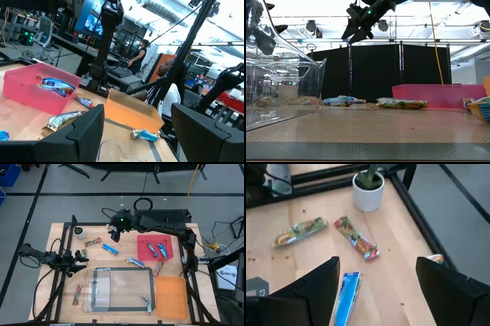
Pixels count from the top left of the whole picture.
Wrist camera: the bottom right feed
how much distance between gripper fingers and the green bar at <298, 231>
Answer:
12.3 in
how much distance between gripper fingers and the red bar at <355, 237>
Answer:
10.3 in
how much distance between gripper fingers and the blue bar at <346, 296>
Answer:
8.6 in
